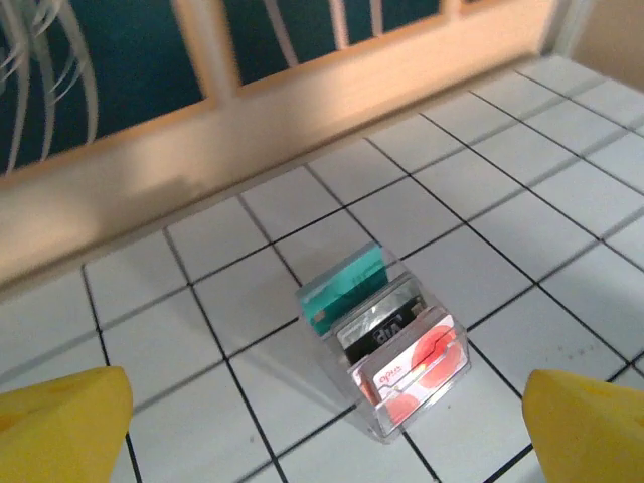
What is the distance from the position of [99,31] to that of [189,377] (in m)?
0.33

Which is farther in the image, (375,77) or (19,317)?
(375,77)

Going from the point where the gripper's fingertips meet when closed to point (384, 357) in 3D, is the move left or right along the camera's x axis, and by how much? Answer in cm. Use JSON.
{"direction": "right", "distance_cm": 4.9}

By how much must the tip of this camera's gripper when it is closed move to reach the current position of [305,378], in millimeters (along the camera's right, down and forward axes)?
(-15, 87, 263)

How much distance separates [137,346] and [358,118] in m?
0.42

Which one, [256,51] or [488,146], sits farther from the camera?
[488,146]

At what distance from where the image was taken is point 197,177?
1.675 ft

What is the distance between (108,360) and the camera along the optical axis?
0.38 meters

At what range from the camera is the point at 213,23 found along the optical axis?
40.6cm

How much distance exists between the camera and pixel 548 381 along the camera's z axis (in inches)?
3.34

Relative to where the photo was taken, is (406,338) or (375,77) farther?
(375,77)

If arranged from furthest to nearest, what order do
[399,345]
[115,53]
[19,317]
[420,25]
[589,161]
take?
[420,25] → [589,161] → [19,317] → [115,53] → [399,345]

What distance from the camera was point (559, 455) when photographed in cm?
8.1

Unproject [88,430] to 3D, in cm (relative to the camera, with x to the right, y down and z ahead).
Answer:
(-4.7, 3.7, 7.9)

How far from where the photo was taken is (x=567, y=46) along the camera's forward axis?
2.270ft

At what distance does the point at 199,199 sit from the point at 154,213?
0.196 feet

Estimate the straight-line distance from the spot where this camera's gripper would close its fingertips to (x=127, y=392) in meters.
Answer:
0.05

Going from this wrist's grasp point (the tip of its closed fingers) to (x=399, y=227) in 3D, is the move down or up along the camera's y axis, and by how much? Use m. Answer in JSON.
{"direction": "up", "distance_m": 0.052}

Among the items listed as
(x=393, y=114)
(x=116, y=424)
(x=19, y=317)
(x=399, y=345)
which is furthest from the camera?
(x=393, y=114)

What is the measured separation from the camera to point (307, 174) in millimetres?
526

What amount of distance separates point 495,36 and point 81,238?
0.68 meters

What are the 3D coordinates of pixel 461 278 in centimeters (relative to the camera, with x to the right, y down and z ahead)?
(14.6, 3.6, 41.0)

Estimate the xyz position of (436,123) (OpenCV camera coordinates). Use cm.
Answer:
(16.9, -17.5, 57.6)

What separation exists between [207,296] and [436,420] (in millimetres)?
250

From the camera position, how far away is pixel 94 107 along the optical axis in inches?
15.58

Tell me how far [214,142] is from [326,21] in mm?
196

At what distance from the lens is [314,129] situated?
560 mm
